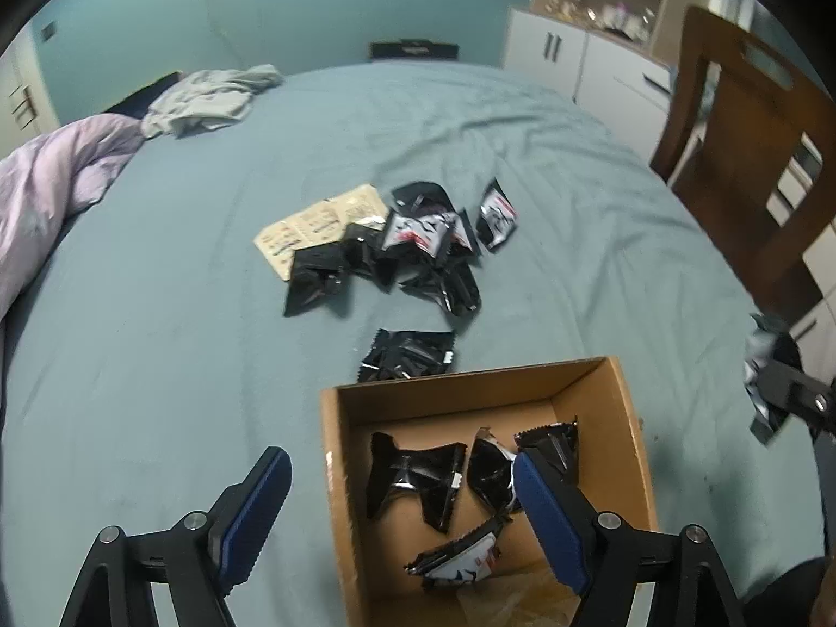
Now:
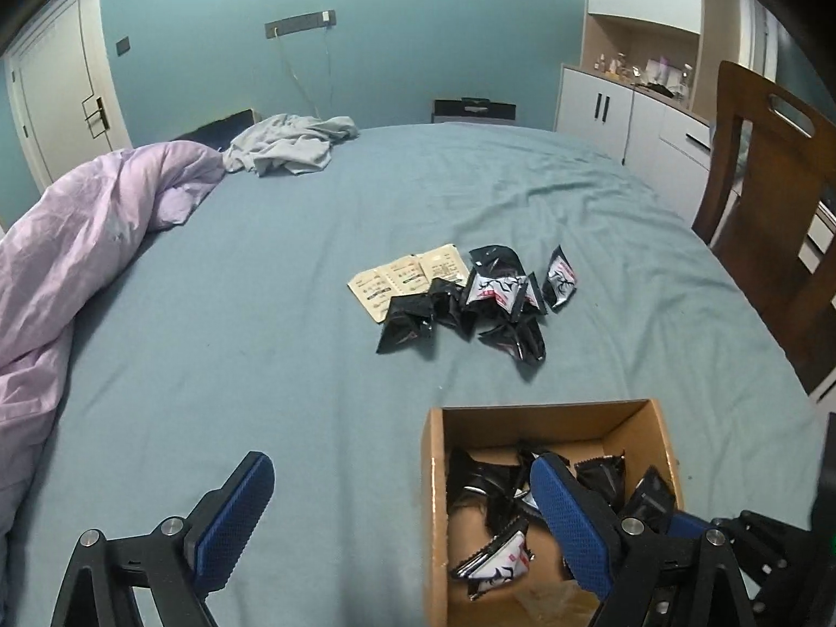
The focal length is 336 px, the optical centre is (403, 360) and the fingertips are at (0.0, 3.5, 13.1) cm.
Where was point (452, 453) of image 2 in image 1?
[372, 438]
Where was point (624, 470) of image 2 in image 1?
[576, 438]
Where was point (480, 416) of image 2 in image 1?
[391, 390]
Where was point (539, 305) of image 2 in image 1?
[471, 245]
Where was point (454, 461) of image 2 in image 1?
[375, 449]
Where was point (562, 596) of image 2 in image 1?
[506, 601]
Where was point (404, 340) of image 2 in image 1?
[312, 298]
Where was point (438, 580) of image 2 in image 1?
[351, 594]
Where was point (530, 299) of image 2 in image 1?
[460, 240]
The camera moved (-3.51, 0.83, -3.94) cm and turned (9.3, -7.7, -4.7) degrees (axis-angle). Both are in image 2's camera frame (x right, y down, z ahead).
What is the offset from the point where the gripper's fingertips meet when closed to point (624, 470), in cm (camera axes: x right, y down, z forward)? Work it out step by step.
In image 1: (576, 438)
Lens distortion: too large to triangulate
Depth ≈ 21.8 cm
Right of the camera ≈ 17.8 cm
Down from the camera ≈ 8.8 cm
Offset = (right, down, depth) - fingertips = (17.8, 8.8, 21.8) - (0.0, 3.5, 13.1) = (17.8, 5.3, 8.7) cm
Is that point where the fingertips would close? no
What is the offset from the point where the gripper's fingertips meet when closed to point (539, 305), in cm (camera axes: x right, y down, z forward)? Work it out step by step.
In image 1: (471, 245)
Lens distortion: too large to triangulate
Depth ≈ 32.9 cm
Right of the camera ≈ 14.3 cm
Down from the camera ≈ -5.8 cm
Offset = (right, down, depth) - fingertips = (14.3, -5.8, 32.9) - (0.0, 3.5, 13.1) = (14.3, -9.3, 19.8) cm
Is that point where the fingertips would close? no
